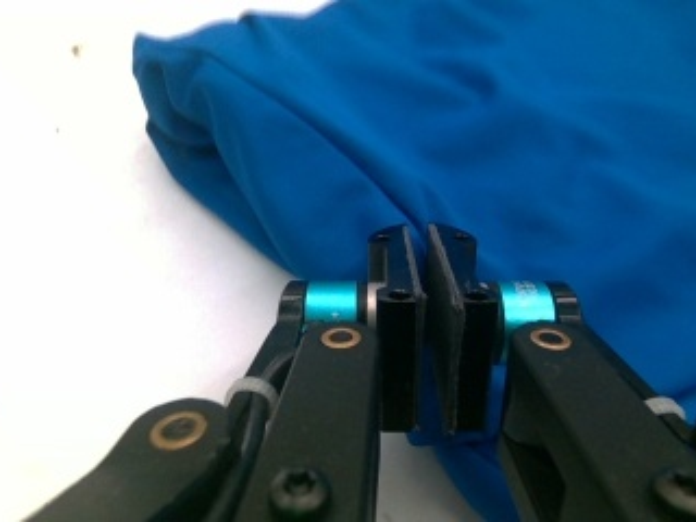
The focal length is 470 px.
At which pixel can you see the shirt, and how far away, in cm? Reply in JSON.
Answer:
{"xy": [570, 131], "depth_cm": 14.7}

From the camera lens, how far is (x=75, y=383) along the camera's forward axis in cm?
12.1

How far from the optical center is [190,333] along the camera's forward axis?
0.126 metres

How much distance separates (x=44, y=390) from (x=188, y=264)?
0.150 feet

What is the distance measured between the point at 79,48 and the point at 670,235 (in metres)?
0.216

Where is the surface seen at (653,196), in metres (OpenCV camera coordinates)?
(0.086, -0.018, 0.127)

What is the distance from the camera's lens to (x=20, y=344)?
0.127 metres

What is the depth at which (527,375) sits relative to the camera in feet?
0.217

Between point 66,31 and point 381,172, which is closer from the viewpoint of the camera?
point 381,172

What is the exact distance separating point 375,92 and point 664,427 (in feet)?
0.430

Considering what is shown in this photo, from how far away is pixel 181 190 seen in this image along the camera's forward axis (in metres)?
0.149

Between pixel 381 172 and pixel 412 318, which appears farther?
pixel 381 172

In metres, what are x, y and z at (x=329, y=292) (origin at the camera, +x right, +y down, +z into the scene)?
(-0.003, 0.006, 0.088)

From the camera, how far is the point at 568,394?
5.9 centimetres

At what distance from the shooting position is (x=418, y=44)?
173 mm

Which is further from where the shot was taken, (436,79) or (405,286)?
(436,79)

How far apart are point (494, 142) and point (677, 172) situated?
56 millimetres

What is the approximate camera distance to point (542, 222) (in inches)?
4.85
